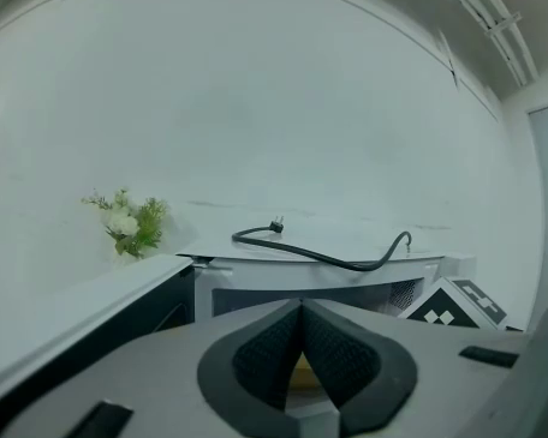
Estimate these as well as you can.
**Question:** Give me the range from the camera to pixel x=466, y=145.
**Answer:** 69.5cm.

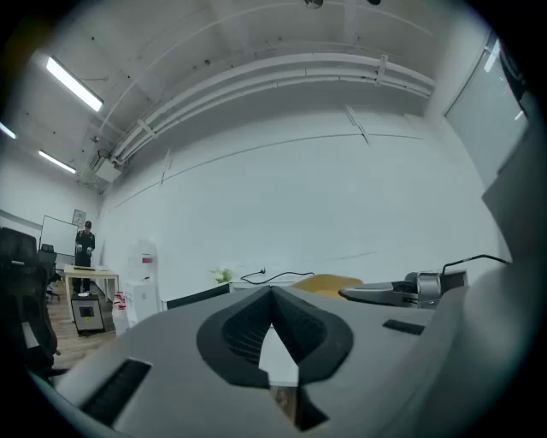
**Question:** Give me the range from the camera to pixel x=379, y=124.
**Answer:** 115.3cm.

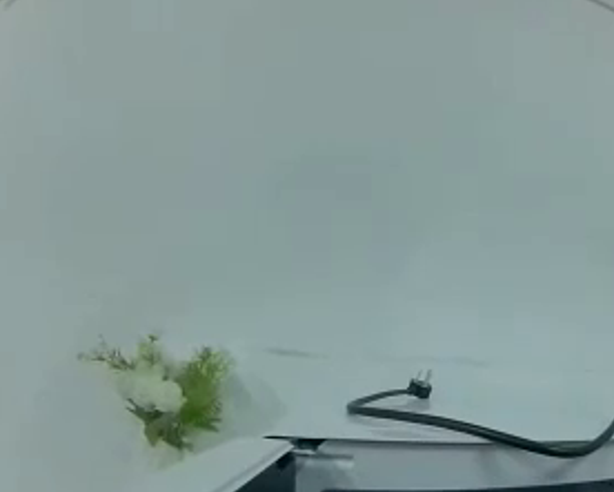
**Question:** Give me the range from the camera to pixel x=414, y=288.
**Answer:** 52.3cm.

